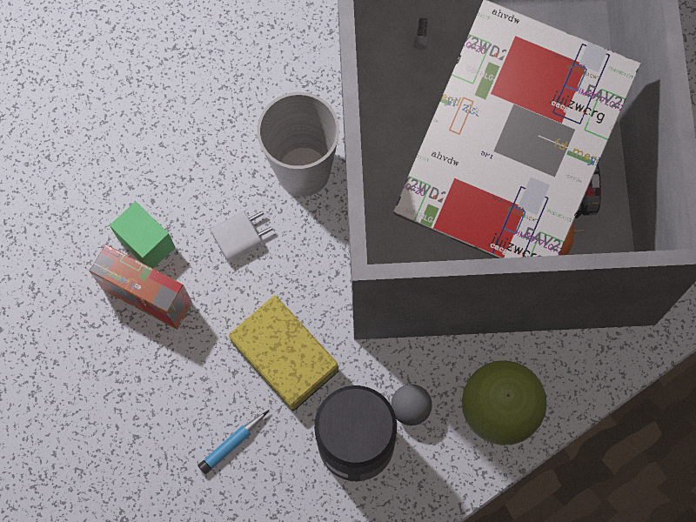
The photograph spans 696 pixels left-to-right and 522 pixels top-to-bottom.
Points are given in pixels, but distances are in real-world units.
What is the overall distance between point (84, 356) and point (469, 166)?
0.430 metres

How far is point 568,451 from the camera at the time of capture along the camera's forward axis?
1.933 meters

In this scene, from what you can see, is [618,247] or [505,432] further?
[618,247]

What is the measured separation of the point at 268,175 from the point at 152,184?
12.0 centimetres

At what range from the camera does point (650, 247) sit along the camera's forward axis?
1247 mm

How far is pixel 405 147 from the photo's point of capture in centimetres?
135.1

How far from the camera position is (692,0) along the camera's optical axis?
1.398 metres

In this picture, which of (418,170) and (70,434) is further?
(70,434)

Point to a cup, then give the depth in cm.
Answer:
(299,141), 133.7 cm

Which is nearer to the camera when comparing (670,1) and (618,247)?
(670,1)

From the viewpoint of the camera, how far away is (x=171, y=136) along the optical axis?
136.0 cm

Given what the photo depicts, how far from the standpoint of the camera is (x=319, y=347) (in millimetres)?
1262

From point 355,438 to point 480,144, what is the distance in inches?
11.21

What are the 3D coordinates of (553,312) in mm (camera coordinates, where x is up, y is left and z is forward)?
(-49, -193, 1227)

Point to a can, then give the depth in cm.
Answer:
(356, 432), 116.0 cm

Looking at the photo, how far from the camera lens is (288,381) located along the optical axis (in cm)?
125.3

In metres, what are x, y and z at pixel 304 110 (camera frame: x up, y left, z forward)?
(0.147, 0.042, 1.278)

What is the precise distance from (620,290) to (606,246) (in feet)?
0.547

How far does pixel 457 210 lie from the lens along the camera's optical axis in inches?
46.11
